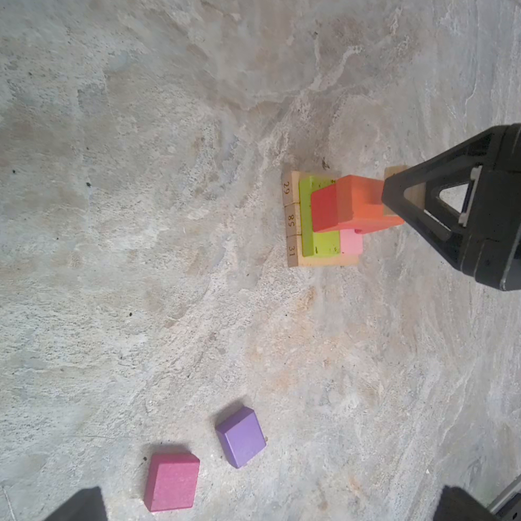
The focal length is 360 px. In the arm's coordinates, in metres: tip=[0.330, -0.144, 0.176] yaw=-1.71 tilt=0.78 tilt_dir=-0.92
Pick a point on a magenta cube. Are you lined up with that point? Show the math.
Magenta cube: at (172, 481)
Spot straight below the gripper: (117, 401)
Gap right in the image ≈ 0.032 m
Gap up in the image ≈ -0.051 m
Image right, in the arm's axes = (cos(yaw), sin(yaw)) = (cos(-1.71), sin(-1.71)) = (-0.139, -0.990)
Image up, in the arm's axes = (-sin(yaw), cos(yaw)) = (0.990, -0.139)
Move = gap right · image right + gap up · image up = 0.032 · (-0.139, -0.990) + (-0.051) · (0.990, -0.139) = (-0.055, -0.025) m
Target = tip + move = (0.330, -0.144) + (-0.055, -0.025) = (0.275, -0.169) m
Distance to move = √((-0.055)² + (-0.025)²) = 0.060 m
Lined up (within 0.02 m)? 0.060 ≥ 0.02, so no
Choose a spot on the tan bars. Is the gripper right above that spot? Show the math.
Tan bars: at (292, 218)
Spot straight below the gripper: (117, 401)
Gap right in the image ≈ 0.134 m
Gap up in the image ≈ 0.129 m
Image right, in the arm's axes = (cos(yaw), sin(yaw)) = (cos(-1.71), sin(-1.71)) = (-0.139, -0.990)
Image up, in the arm's axes = (-sin(yaw), cos(yaw)) = (0.990, -0.139)
Move = gap right · image right + gap up · image up = 0.134 · (-0.139, -0.990) + 0.129 · (0.990, -0.139) = (0.109, -0.151) m
Target = tip + move = (0.330, -0.144) + (0.109, -0.151) = (0.439, -0.295) m
Distance to move = √(0.109² + (-0.151)²) = 0.186 m
Lined up (within 0.02 m)? 0.186 ≥ 0.02, so no
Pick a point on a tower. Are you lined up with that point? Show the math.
Tower: at (335, 210)
Spot straight below the gripper: (117, 401)
Gap right in the image ≈ 0.142 m
Gap up in the image ≈ 0.126 m
Image right, in the arm's axes = (cos(yaw), sin(yaw)) = (cos(-1.71), sin(-1.71)) = (-0.139, -0.990)
Image up, in the arm's axes = (-sin(yaw), cos(yaw)) = (0.990, -0.139)
Move = gap right · image right + gap up · image up = 0.142 · (-0.139, -0.990) + 0.126 · (0.990, -0.139) = (0.105, -0.158) m
Target = tip + move = (0.330, -0.144) + (0.105, -0.158) = (0.435, -0.302) m
Distance to move = √(0.105² + (-0.158)²) = 0.190 m
Lined up (within 0.02 m)? 0.190 ≥ 0.02, so no
